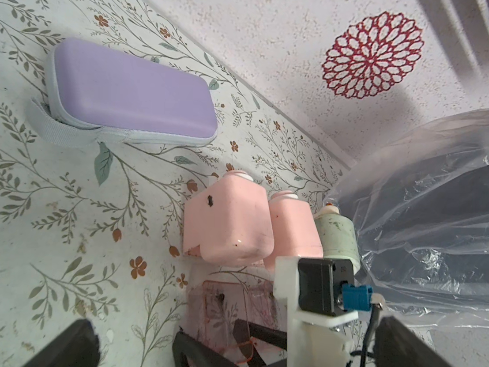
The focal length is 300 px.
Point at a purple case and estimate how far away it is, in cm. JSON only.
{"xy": [112, 91], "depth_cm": 24.3}
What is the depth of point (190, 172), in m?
0.329
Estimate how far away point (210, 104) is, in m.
0.332
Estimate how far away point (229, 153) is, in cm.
38.9
